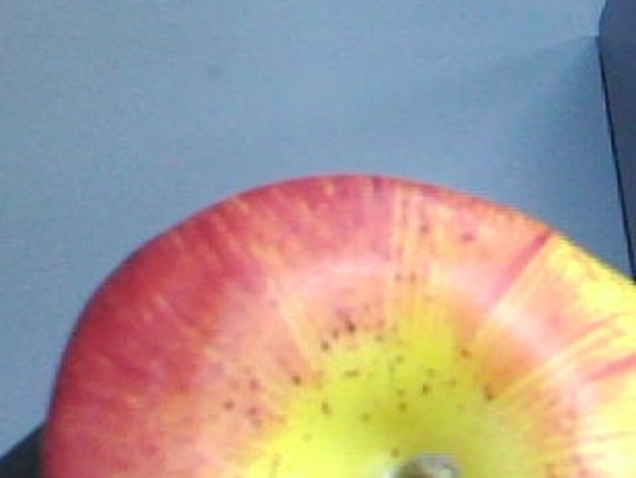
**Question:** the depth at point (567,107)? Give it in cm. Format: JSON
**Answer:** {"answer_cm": 138.1}

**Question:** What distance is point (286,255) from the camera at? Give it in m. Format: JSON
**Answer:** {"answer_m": 0.103}

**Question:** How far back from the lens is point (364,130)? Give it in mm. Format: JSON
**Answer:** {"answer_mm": 1366}

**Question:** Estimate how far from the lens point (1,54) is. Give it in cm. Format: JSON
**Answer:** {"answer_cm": 146.1}

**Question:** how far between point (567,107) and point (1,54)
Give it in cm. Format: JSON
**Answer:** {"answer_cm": 79.8}

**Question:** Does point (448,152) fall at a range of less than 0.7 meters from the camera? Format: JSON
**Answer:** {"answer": false}

